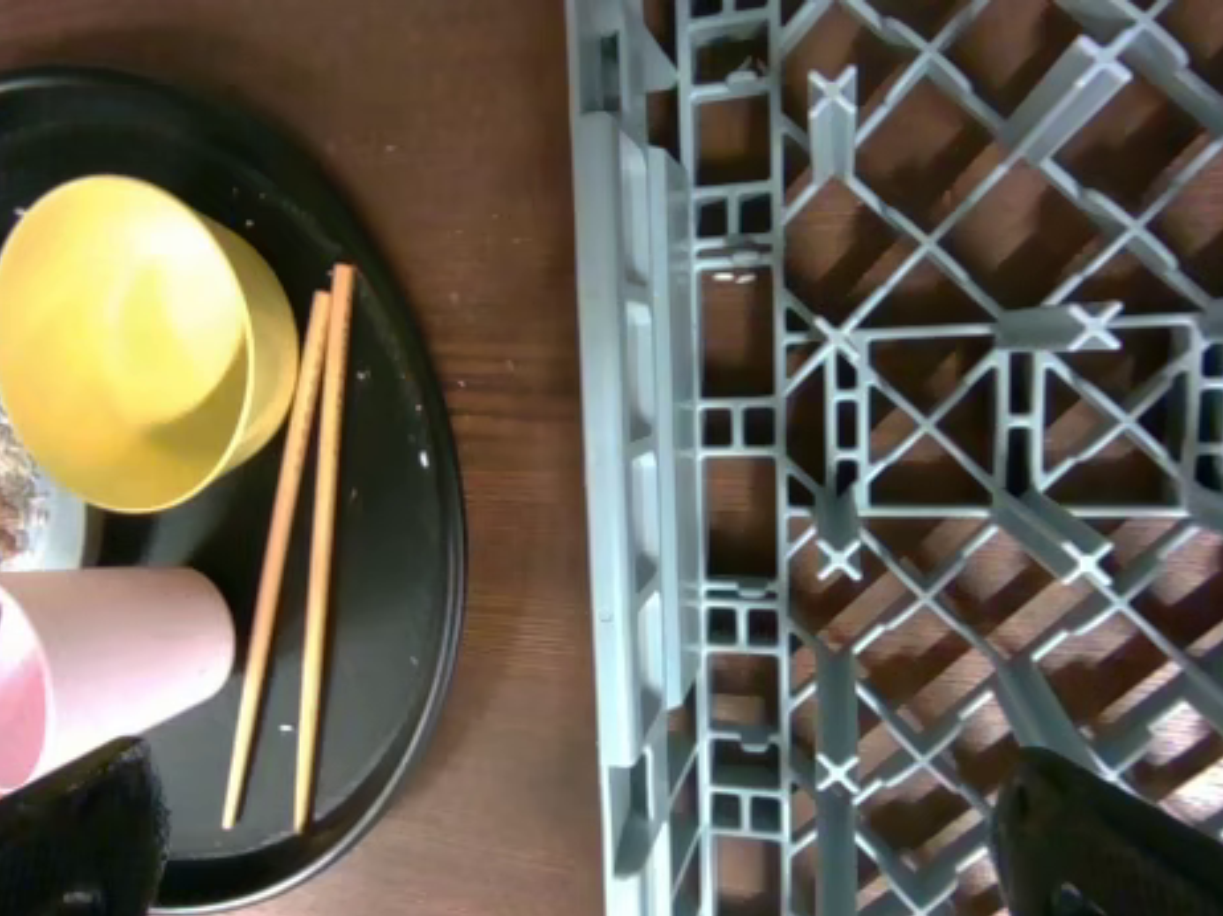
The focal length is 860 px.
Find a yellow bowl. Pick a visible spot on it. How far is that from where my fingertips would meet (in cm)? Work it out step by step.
Where the fingertips would meet: pixel (564, 789), depth ≈ 9.5 cm
Yellow bowl: pixel (141, 332), depth ≈ 35.6 cm
Forward = object depth - fingertip depth = 35.6 - 9.5 = 26.1 cm
Right of the fingertips ≈ -17.7 cm
Down from the fingertips ≈ -9.4 cm
Straight-line distance = √(forward² + right² + down²) = √(26.1² + (-17.7)² + (-9.4)²) = 32.9 cm
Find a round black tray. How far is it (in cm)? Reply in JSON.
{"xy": [35, 128], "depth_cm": 36.1}
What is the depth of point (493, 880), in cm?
35.3
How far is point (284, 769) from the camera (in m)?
0.374
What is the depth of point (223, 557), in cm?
36.8
